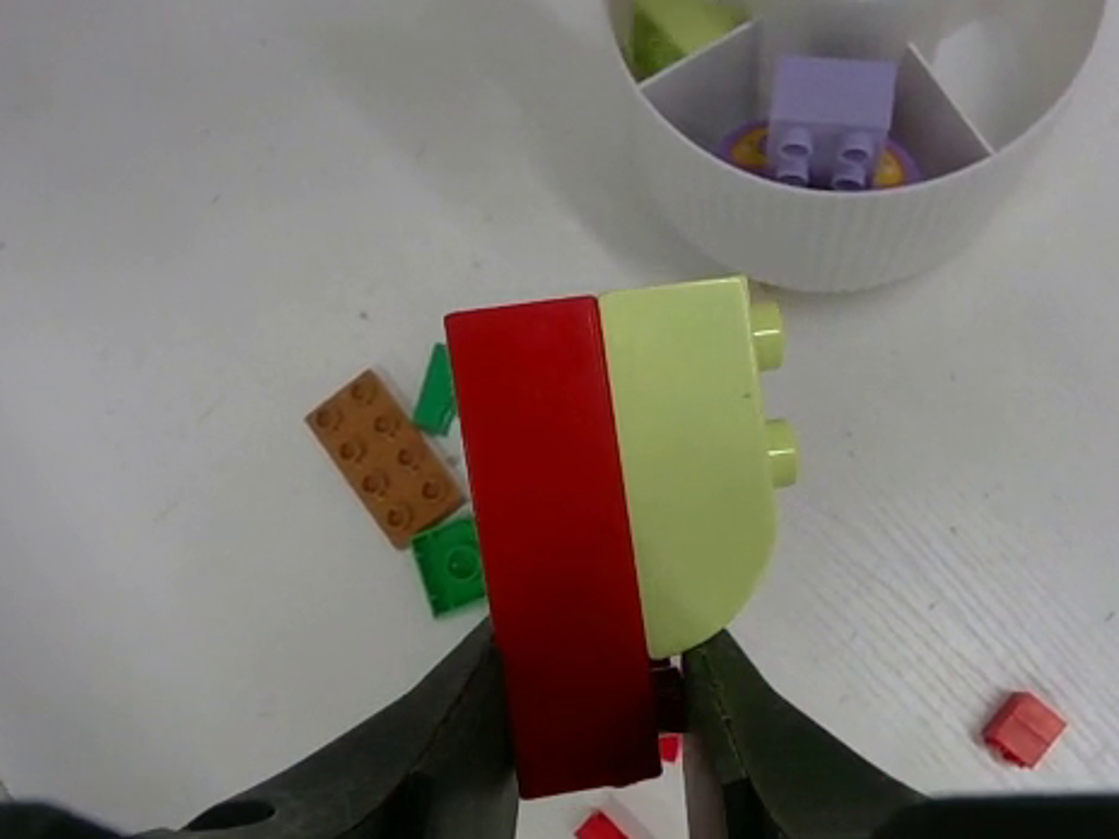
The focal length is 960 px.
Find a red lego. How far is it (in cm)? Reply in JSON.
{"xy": [1028, 724], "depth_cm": 31.0}
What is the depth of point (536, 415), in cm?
11.9
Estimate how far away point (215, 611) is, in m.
0.357
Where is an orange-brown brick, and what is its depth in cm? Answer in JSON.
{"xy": [375, 442], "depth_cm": 35.4}
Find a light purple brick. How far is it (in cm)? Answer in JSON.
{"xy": [830, 114], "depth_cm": 24.8}
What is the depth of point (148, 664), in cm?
35.5
